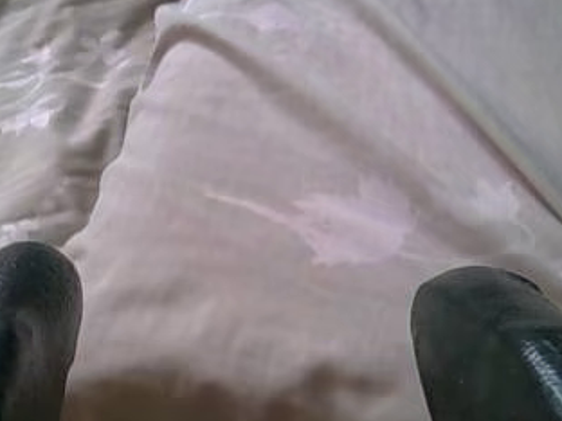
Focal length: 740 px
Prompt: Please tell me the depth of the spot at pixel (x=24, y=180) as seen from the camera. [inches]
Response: 19.3 inches

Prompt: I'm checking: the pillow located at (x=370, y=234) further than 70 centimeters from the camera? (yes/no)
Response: No

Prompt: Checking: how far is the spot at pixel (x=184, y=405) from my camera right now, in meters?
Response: 0.303 meters

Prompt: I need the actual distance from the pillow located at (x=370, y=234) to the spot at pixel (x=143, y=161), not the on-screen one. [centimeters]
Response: 13.1 centimeters

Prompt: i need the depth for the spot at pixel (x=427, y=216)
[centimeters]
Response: 34.6 centimeters

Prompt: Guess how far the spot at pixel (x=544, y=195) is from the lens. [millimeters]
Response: 350 millimeters

